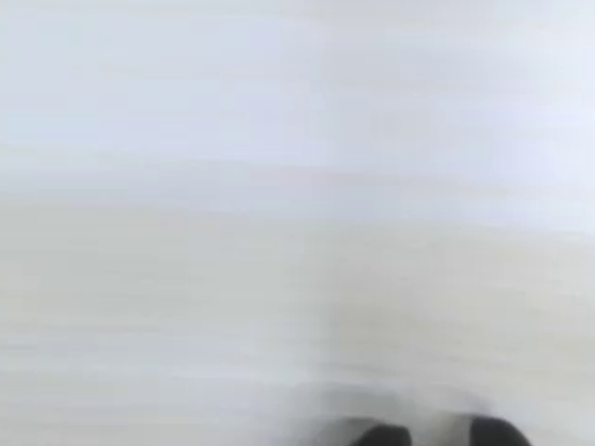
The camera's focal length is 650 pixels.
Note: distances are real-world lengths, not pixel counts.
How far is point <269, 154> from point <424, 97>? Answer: 1 inch.
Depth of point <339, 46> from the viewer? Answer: 5 inches.
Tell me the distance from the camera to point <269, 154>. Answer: 5 inches.
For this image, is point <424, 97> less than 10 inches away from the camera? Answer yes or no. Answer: Yes.
